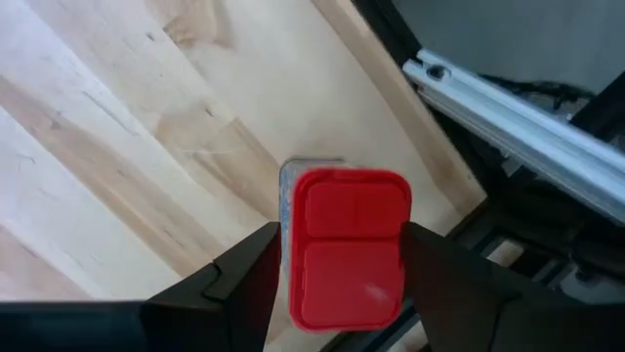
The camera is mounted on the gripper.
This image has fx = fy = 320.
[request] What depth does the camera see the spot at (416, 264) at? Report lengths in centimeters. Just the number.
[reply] 9.3
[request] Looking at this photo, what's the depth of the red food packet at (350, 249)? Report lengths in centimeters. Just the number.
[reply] 12.2
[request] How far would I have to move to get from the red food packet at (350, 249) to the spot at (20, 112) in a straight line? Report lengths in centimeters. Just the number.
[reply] 18.6
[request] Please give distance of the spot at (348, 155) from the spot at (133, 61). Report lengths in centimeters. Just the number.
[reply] 13.4
